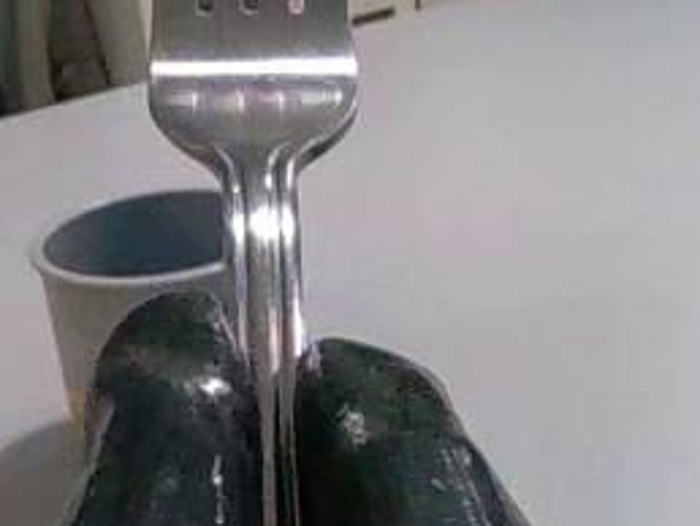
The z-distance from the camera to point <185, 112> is 12.8 cm.
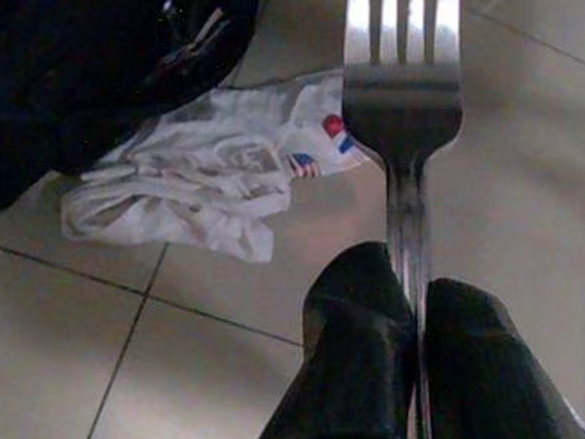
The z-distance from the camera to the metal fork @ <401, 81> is 12.6 cm.
